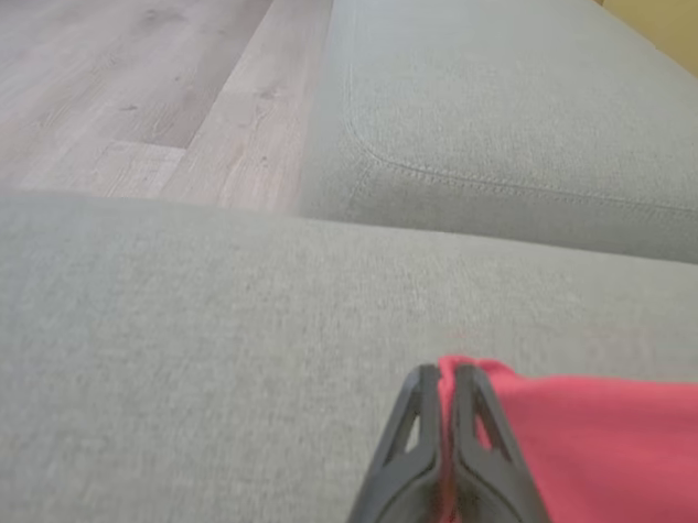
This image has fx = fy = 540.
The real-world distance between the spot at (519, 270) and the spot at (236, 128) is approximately 41.9 inches.
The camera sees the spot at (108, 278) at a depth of 9.6 inches.
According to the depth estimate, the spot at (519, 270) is 10.8 inches from the camera.
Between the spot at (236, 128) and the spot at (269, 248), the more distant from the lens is the spot at (236, 128).
